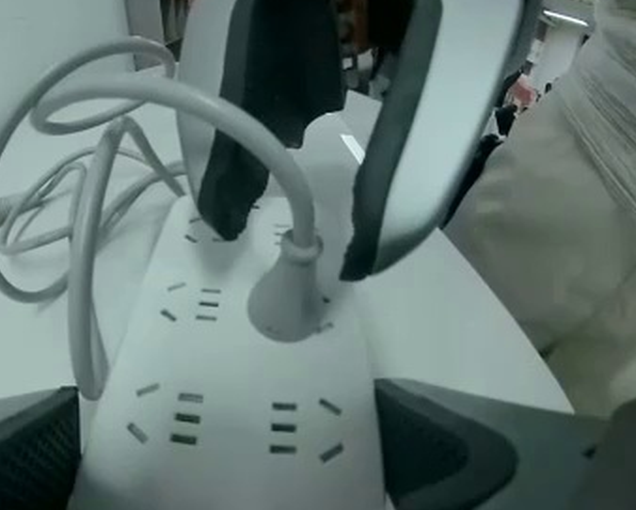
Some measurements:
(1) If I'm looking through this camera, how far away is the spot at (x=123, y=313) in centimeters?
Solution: 11.9
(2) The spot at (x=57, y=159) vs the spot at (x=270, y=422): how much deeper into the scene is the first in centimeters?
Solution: 12.1
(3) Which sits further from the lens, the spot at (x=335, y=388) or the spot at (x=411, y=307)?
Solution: spot at (x=411, y=307)
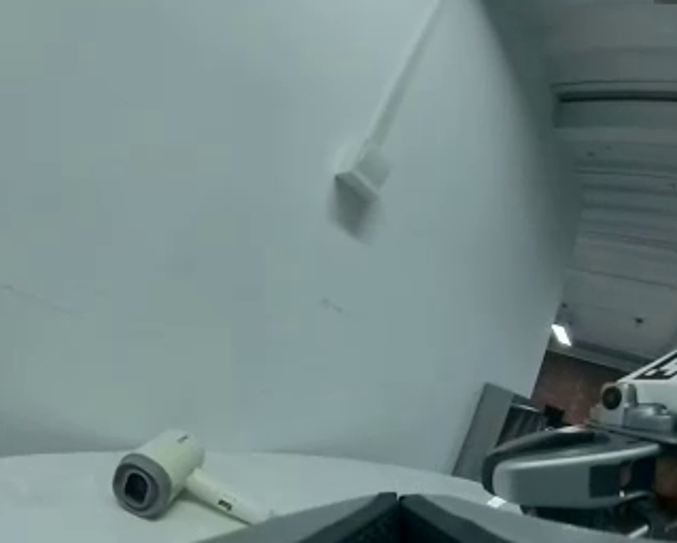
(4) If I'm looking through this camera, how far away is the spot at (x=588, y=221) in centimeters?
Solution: 206.8
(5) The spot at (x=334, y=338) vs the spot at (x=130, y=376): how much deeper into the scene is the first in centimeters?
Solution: 23.1
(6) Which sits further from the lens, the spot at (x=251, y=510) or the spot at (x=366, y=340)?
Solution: spot at (x=366, y=340)
